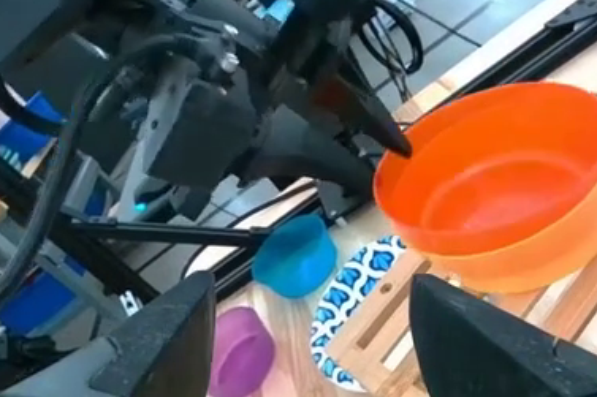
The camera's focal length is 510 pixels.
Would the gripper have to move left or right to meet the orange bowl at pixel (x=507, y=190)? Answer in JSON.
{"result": "right"}
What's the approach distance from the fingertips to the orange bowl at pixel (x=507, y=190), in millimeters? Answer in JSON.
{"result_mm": 180}
